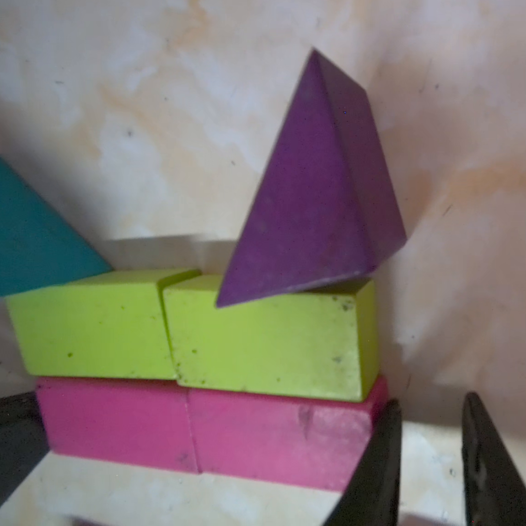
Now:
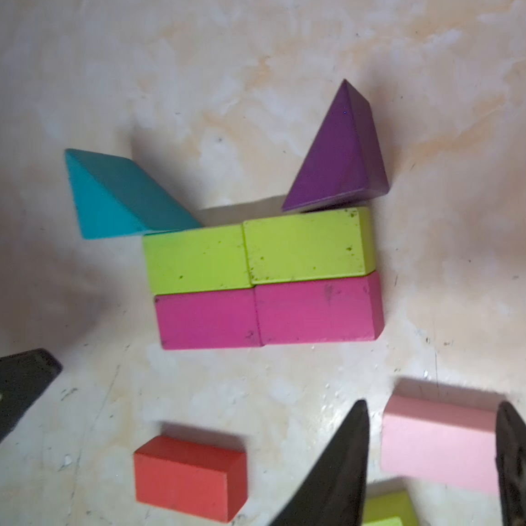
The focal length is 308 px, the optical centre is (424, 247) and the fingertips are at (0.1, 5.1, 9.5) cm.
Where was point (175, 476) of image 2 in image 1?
out of view
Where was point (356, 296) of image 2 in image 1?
[347, 430]
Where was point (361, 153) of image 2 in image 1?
[354, 200]
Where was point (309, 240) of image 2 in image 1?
[272, 335]
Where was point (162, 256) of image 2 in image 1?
[38, 320]
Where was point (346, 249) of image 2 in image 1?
[331, 359]
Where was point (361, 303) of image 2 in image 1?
[354, 441]
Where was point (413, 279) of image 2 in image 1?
[436, 383]
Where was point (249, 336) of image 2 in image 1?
[181, 458]
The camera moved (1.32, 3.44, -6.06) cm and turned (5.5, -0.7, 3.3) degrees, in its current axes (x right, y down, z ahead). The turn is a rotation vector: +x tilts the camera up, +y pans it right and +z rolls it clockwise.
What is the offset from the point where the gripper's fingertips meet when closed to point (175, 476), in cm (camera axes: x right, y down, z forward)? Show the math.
In image 1: out of view, so can't triangulate
Depth ≈ 17.0 cm
Right of the camera ≈ -13.8 cm
Down from the camera ≈ 11.8 cm
Offset = (right, down, depth) - fingertips = (-13.8, 11.8, 17.0) - (0.1, 5.1, 9.5) = (-13.9, 6.7, 7.5) cm
Would closing now pinch that exact spot? no
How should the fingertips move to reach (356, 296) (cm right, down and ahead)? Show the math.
In image 1: (347, 430)
Lens distortion: small
With the camera's turn undone = (347, 430) rotated by (-5.5, 0.7, -3.3) degrees = (358, 476)
Shift in y = 476 - 296 = 180 px
Pixels from centre = 476 - 247 = 229 px
Depth = (focal length × move down - pixels from centre × move ahead) / shift = (308 × 3.44 - 229 × (-6.06)) / 180 = (1059.52 - (-1387.74)) / 180 = 2447.26 / 180 = 13.6 cm
Right of the camera ≈ -3.0 cm
Down from the camera ≈ 2.0 cm
Offset = (right, down, depth) - fingertips = (-3.0, 2.0, 13.6) - (0.1, 5.1, 9.5) = (-3.1, -3.1, 4.1) cm
Would closing now pinch that exact spot? no
